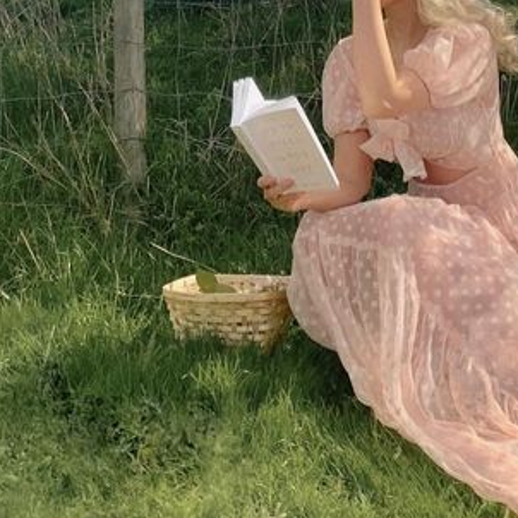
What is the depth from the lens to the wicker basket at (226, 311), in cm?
371.9
